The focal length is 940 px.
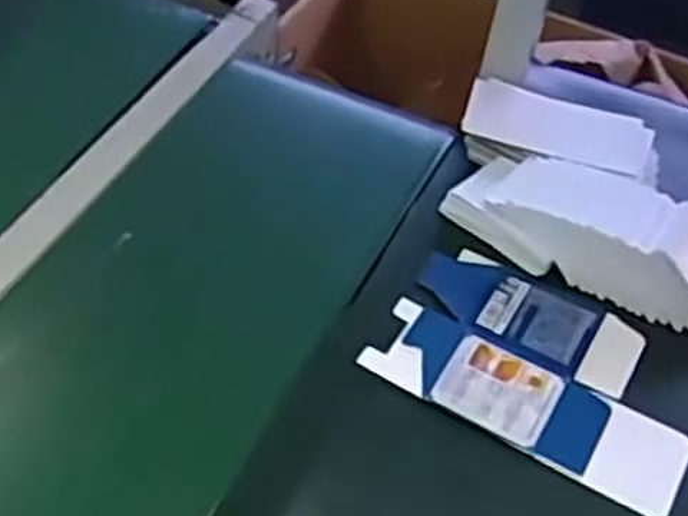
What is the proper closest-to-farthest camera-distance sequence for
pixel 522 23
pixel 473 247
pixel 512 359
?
pixel 512 359 < pixel 473 247 < pixel 522 23

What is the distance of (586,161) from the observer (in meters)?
0.830

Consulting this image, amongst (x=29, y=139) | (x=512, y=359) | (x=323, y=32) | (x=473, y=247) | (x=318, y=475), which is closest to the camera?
(x=318, y=475)

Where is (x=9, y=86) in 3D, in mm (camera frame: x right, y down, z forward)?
(-385, -198, 1054)

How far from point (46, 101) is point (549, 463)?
0.720 metres

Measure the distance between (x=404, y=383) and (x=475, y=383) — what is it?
5.3 cm

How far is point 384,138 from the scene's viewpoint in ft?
3.102

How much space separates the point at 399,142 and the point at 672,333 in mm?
322

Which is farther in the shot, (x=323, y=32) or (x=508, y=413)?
(x=323, y=32)

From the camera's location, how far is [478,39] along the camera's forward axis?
1.428 m

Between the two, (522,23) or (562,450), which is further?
(522,23)

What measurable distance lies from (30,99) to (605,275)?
678 mm

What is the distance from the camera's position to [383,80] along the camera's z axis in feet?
4.795

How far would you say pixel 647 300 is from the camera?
767 millimetres

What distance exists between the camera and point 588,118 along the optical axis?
0.871 meters

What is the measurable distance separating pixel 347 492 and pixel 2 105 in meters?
0.657

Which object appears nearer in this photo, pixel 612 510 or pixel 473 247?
pixel 612 510

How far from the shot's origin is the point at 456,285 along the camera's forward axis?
30.38 inches

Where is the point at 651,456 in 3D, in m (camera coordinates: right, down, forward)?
(0.218, 0.142, 0.688)

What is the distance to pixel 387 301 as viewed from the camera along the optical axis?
0.752 meters

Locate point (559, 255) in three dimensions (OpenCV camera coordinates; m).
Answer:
(0.175, -0.002, 0.781)

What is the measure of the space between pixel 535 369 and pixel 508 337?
35 mm

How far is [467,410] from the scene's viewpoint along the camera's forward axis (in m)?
0.698
